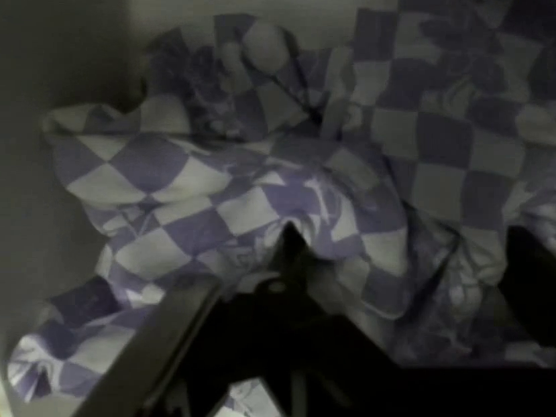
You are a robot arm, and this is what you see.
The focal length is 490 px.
What's the range from the camera to the surface at [27, 381]? Answer in a sentence.
Answer: The camera is 144 mm from the surface at [27, 381].
Tell me the distance between the surface at [528, 20] and the surface at [168, 208]. Answer in a sentence.
Answer: I get 120 mm.
How much is the distance from the surface at [37, 31] to the surface at [91, 30]? Tell me briefly.
Answer: Around 24 mm, point to point.
At what distance from the camera does the surface at [37, 31] appear? Tell me briefly.
Answer: 134 mm or so.
Please tell me the depth of the surface at [168, 208] as seen from the camera. Tell me briefly.
Answer: Looks like 153 mm.
In the actual world, the surface at [265, 210] is how far from the surface at [88, 348]? Tell me briefly.
Answer: Around 62 mm, point to point.
What's the depth of the surface at [265, 210] in this frame? Tell me briefly.
Answer: Approximately 143 mm.
What depth would a depth sensor at the camera report for the surface at [528, 20]? Tell me briefly.
Answer: Roughly 136 mm from the viewpoint.
